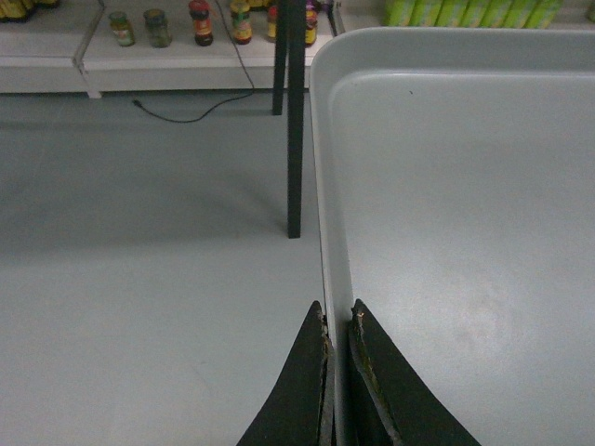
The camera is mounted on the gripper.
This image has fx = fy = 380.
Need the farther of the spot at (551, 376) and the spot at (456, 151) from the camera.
spot at (456, 151)
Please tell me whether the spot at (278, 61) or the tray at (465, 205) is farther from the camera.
spot at (278, 61)
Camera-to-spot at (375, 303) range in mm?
107
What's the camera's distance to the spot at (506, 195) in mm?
130
